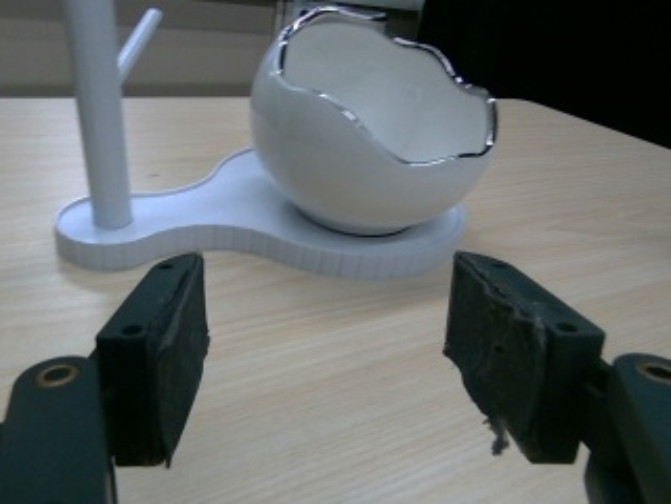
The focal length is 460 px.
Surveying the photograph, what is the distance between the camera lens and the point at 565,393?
73 mm

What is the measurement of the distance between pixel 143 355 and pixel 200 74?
66.35 inches

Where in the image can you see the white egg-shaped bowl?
[374, 135]

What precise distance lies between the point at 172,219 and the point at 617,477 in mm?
221

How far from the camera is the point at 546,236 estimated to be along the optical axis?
334 millimetres

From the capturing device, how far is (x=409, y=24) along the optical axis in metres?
1.817

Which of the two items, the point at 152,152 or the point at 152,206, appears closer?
the point at 152,206

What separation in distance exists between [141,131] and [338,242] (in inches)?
9.59

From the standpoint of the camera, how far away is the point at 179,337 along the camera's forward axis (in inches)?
3.03

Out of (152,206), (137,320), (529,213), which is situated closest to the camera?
(137,320)

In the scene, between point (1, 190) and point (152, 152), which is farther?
point (152, 152)

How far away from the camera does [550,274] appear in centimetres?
28.8

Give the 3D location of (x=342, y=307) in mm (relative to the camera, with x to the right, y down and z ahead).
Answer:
(3, 27, 223)

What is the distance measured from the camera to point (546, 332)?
72 mm

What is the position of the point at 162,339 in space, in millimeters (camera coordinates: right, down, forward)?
(-28, 14, 71)

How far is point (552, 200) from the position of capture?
0.396 meters

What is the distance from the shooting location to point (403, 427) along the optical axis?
169 millimetres

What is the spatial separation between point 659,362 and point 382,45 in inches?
10.01
